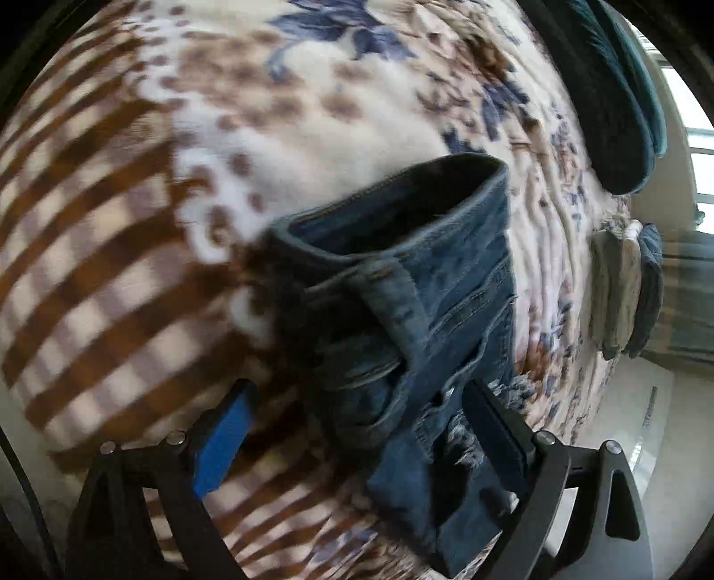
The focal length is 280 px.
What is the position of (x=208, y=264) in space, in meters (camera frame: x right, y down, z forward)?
(-0.062, -0.016, 0.100)

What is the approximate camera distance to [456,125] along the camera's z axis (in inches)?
6.54

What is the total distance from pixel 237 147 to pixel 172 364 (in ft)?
0.321

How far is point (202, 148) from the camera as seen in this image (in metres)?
0.087

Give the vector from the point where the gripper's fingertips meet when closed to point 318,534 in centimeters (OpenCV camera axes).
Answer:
(-2.9, 14.1, 2.0)

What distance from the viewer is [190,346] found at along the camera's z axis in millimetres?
99

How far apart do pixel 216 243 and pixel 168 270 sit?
0.077 ft

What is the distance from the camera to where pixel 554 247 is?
27.5 centimetres

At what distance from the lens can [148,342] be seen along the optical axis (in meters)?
0.089

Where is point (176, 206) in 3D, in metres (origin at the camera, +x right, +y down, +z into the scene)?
(-0.074, -0.040, 0.088)

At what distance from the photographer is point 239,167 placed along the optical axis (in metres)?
0.099

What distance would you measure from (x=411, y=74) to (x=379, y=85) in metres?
0.039

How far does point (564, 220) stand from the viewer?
30.6 centimetres

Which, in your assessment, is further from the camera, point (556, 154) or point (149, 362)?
point (556, 154)

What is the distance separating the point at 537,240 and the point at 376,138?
22.5 centimetres

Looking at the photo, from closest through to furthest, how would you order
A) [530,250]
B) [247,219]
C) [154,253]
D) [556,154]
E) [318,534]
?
[154,253] < [247,219] < [318,534] < [530,250] < [556,154]

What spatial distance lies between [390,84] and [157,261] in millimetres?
167

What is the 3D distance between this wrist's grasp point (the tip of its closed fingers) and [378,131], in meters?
0.133

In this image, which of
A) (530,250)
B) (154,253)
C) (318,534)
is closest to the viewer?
(154,253)

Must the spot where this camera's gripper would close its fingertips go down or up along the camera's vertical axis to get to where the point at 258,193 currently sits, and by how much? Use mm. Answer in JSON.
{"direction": "up", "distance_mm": 83}

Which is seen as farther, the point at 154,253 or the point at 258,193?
the point at 258,193

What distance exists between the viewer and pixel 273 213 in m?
0.113

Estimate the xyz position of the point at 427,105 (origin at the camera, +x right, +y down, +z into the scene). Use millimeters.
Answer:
(48, -138, 149)

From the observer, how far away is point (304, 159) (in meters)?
0.115

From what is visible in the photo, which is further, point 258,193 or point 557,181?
point 557,181

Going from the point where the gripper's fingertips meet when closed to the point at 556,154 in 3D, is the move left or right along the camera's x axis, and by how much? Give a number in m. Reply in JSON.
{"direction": "right", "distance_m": 0.313}

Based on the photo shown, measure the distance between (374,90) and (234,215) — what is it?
4.44 inches
